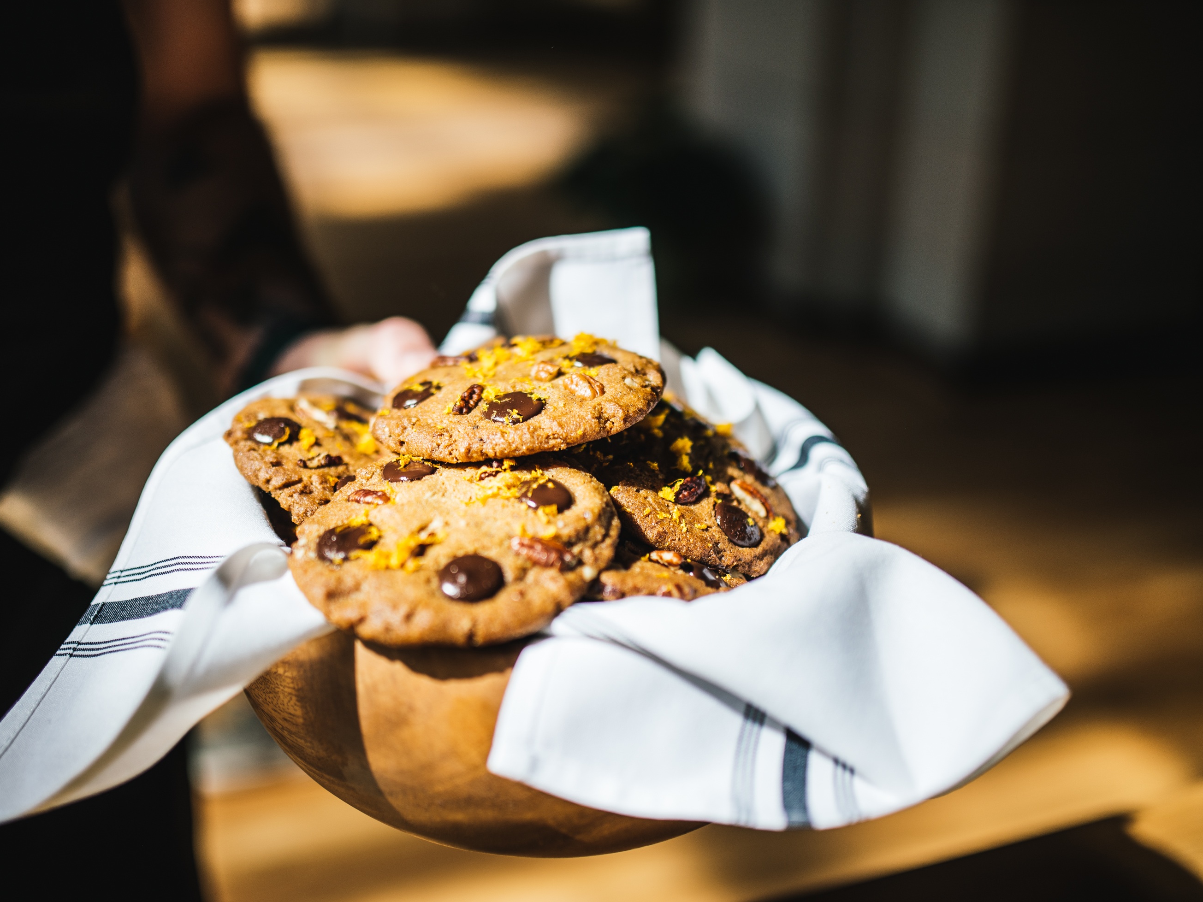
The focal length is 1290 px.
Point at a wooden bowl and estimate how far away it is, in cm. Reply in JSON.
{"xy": [428, 745], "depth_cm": 33.0}
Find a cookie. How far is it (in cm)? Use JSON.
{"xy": [456, 549], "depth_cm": 35.6}
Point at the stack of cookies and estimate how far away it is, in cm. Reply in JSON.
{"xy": [506, 492], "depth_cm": 37.4}
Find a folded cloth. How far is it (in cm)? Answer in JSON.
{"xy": [602, 675], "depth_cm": 33.0}
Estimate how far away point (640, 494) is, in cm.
39.7
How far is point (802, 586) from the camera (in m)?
0.343
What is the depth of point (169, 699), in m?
0.343
